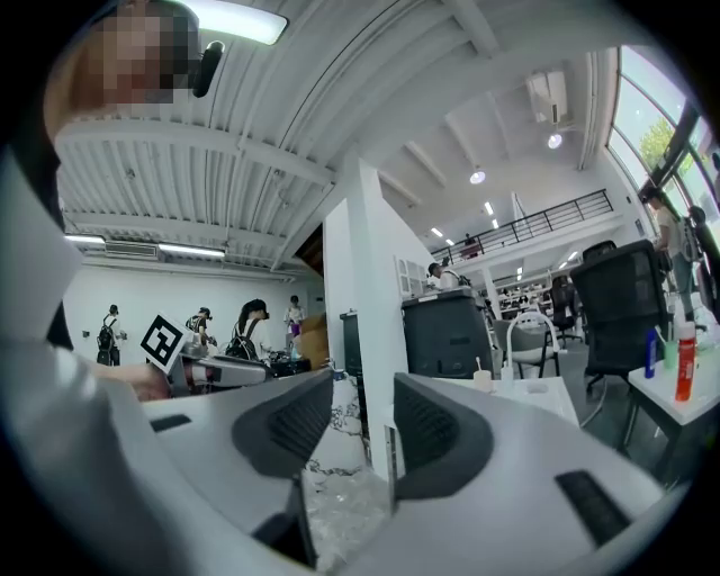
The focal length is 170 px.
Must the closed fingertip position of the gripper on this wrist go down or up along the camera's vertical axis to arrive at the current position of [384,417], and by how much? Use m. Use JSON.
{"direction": "down", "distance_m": 0.472}

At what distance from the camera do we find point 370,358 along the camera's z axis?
105.8 centimetres

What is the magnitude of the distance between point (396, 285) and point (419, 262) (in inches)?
87.49

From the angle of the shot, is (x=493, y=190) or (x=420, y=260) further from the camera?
(x=493, y=190)

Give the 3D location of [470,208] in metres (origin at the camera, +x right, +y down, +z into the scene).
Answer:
(3.754, -2.798, 4.996)

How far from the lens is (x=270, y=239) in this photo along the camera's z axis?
2.759 metres

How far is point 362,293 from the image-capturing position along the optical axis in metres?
1.146

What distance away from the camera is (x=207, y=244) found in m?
2.550

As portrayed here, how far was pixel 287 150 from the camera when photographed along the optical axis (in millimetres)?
1353

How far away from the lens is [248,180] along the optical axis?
1.555 meters

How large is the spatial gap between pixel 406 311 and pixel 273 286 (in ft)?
12.138

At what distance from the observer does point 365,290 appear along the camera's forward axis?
113.2 centimetres

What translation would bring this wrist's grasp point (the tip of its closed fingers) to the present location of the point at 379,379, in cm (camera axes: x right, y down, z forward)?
(11.3, 51.4, 87.8)

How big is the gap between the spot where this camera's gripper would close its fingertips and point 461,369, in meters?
1.095

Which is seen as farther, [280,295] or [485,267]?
[485,267]

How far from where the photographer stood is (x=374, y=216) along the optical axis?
122.3cm

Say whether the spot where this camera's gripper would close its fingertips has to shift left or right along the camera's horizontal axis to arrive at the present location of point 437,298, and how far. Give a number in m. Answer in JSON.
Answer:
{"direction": "right", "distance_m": 0.470}

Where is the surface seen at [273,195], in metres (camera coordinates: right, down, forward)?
(-1.157, -1.226, 1.901)

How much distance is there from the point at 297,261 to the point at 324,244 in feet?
5.207

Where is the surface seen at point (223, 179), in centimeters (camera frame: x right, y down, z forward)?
(-164.4, -129.5, 145.5)

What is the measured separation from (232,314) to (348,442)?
3615 mm

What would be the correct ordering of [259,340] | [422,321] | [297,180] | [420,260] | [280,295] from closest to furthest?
[422,321]
[259,340]
[297,180]
[420,260]
[280,295]

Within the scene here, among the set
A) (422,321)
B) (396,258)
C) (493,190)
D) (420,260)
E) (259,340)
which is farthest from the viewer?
(493,190)

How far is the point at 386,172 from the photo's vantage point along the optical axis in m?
4.962

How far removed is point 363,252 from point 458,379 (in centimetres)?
99.4

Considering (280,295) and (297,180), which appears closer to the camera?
(297,180)

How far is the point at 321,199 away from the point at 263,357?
1781mm
